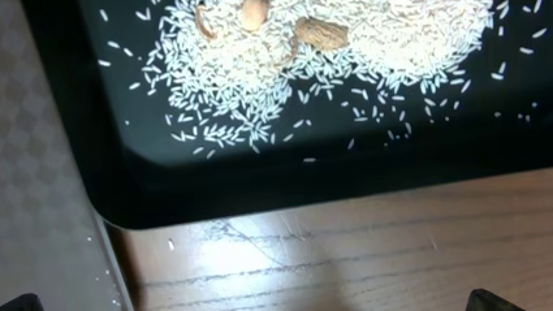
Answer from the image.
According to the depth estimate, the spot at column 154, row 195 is 252 millimeters from the camera.
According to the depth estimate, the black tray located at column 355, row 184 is 232 millimeters from the camera.
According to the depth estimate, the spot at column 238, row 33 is 227 millimeters from the camera.
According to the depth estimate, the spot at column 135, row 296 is 283 millimeters from the camera.
